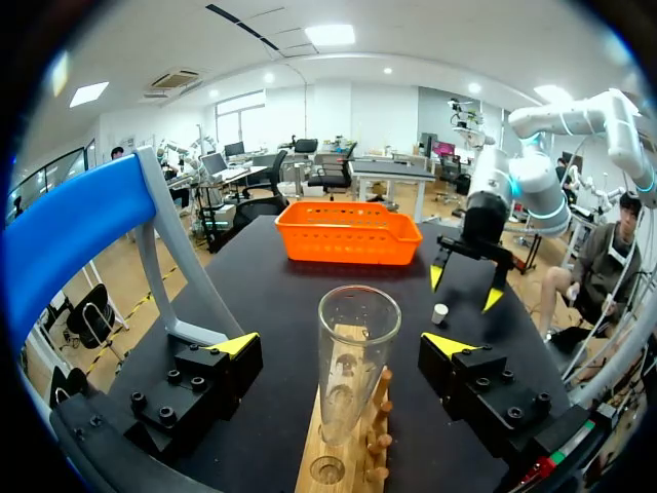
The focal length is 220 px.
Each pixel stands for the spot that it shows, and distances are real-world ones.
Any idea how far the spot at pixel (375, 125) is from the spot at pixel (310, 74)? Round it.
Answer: That's roughly 1.9 m.
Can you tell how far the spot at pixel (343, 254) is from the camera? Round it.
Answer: Somewhere near 0.4 m.
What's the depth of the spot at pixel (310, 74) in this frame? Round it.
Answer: About 3.3 m.
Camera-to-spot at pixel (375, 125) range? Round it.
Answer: About 4.4 m.
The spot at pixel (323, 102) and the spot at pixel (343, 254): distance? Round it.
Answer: Estimated: 5.1 m.
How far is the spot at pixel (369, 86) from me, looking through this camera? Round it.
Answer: Maybe 3.9 m.
